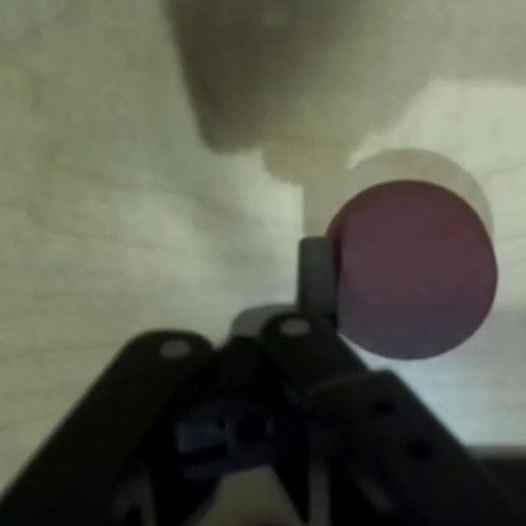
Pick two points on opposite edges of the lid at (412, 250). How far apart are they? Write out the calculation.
Actual span ≈ 3.9 cm
Endpoints: (405, 181), (423, 358)
Span in the image = √((423 - 405)² + (358 - 181)²) = 178 px
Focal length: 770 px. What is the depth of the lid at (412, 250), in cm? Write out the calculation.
Distance from the camera = focal length × actual span / span in the image = 770 × 3.9 / 178 = 16.9 cm
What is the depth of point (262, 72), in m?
0.170
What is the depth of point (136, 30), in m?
0.169
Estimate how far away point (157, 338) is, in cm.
11.6
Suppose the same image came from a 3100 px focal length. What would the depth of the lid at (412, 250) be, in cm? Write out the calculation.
Distance from the camera = focal length × actual span / span in the image = 3100 × 3.9 / 178 = 67.9 cm
